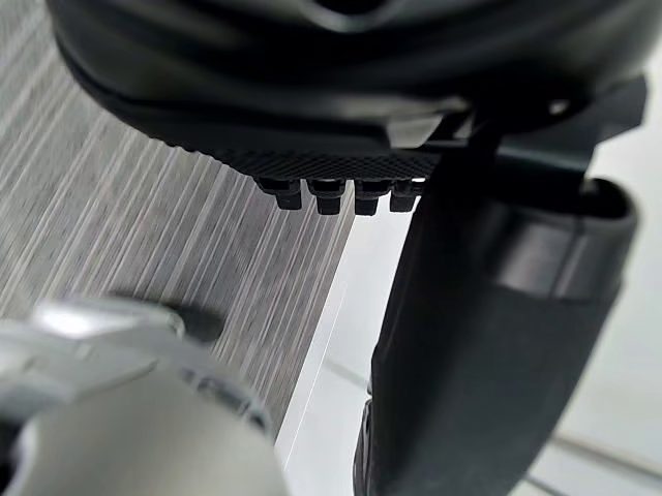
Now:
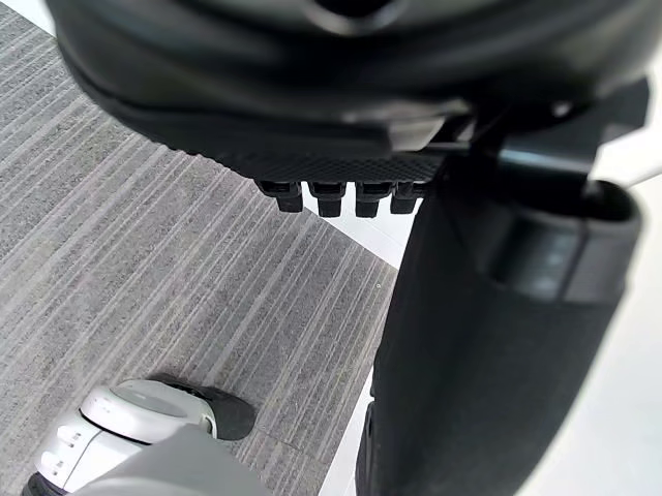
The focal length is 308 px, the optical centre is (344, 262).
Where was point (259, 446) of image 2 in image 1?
[232, 347]
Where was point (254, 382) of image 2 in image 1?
[216, 292]
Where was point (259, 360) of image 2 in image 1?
[216, 271]
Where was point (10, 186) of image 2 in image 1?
out of view
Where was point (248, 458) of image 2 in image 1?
[225, 355]
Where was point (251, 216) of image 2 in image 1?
hidden
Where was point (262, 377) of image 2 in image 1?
[222, 287]
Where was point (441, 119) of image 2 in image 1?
on the gripper
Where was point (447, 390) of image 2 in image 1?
on the gripper
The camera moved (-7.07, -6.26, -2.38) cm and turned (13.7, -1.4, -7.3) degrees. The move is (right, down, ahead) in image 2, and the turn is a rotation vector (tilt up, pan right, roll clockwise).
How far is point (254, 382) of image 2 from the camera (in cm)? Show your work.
Match in image 1: (216, 292)
Lens distortion: small
Corrected for the turn = (216, 292) rotated by (-13.7, 1.4, 7.3) degrees = (211, 352)
Disparity in x = 211 - 254 = -43 px
Pixels from centre = 211 - 344 = -133 px
Depth = (focal length * move right - pixels from centre * move ahead) / disparity = (308 * (-7.07) - (-133) * (-2.38)) / (-43) = (-2177.56 - 316.54) / (-43) = -2494.1 / (-43) = 58.0 cm
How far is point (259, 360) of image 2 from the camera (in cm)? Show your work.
Match in image 1: (216, 271)
Lens distortion: small
Corrected for the turn = (216, 271) rotated by (-13.7, 1.4, 7.3) degrees = (216, 329)
Disparity in x = 216 - 259 = -43 px
Pixels from centre = 216 - 344 = -128 px
Depth = (focal length * move right - pixels from centre * move ahead) / disparity = (308 * (-7.07) - (-128) * (-2.38)) / (-43) = (-2177.56 - 304.64) / (-43) = -2482.2 / (-43) = 57.7 cm
